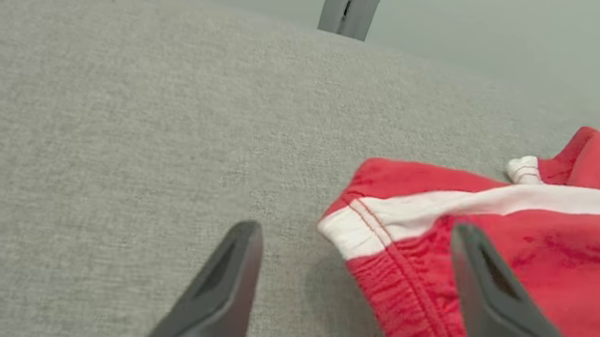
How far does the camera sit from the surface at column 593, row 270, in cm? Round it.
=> 15 cm
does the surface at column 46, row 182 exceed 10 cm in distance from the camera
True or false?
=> true
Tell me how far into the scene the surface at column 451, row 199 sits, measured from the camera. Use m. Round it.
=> 0.16 m
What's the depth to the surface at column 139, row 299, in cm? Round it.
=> 16 cm
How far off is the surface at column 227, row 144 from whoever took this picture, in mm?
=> 235 mm
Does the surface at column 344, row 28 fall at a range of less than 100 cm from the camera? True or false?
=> true
